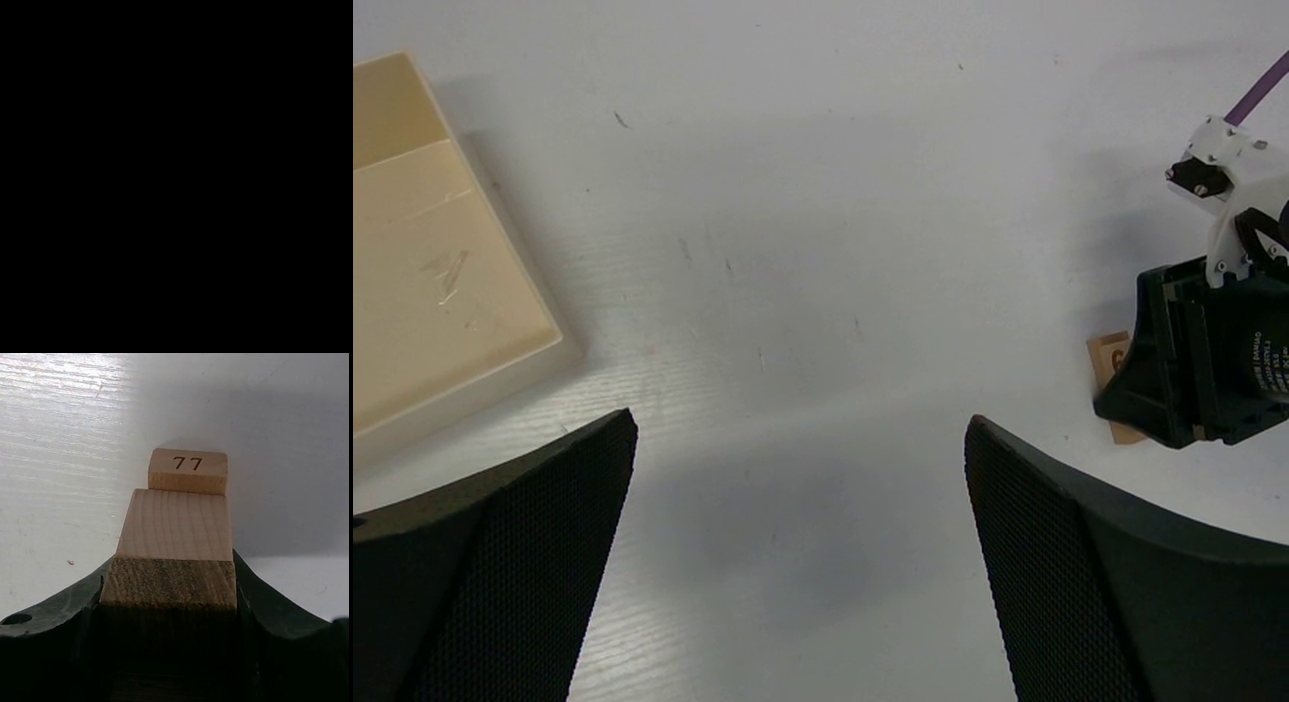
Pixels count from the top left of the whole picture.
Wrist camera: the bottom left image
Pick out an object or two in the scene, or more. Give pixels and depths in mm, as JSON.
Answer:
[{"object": "darker tan block", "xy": [169, 581], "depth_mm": 85}, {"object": "light block", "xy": [176, 525], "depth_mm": 99}]

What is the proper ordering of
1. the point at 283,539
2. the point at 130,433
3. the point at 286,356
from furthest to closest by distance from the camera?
the point at 283,539 → the point at 130,433 → the point at 286,356

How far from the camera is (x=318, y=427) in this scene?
11.1 cm

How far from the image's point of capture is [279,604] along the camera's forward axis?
0.087 metres

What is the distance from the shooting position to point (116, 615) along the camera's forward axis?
0.085 metres

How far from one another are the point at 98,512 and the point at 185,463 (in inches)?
1.73

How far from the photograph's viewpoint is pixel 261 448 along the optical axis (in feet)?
0.384

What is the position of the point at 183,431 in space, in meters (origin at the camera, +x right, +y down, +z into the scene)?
(0.003, -0.030, 0.116)

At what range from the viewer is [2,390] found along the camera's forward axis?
11.2cm

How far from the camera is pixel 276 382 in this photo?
103mm

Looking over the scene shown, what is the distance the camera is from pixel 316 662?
39 millimetres

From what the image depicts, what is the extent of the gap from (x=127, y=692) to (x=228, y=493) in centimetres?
7.2

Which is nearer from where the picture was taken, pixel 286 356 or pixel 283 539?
pixel 286 356

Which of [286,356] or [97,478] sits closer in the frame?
[286,356]

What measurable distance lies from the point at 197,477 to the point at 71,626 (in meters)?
0.057

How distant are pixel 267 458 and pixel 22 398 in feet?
0.261

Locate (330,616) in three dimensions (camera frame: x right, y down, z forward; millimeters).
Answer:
(73, 41, 171)

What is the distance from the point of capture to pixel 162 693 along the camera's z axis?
8.6 cm
